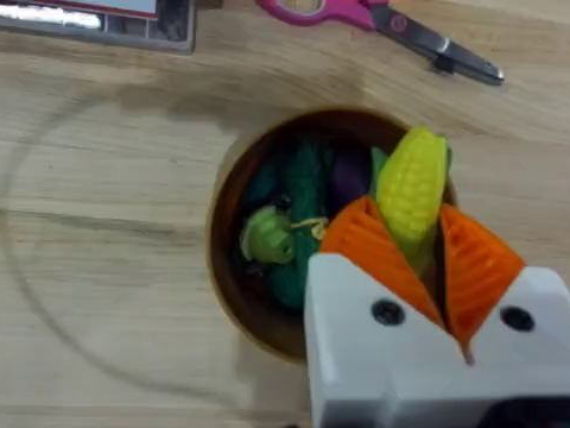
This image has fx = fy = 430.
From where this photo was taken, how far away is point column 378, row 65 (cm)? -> 33.1 centimetres.
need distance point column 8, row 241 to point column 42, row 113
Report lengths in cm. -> 9.0 centimetres.
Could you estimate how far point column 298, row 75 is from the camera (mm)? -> 325 millimetres.
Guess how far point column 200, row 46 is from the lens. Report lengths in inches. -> 12.5 inches.
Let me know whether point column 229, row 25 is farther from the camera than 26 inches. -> Nope.
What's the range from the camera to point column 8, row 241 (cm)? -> 29.7 centimetres.
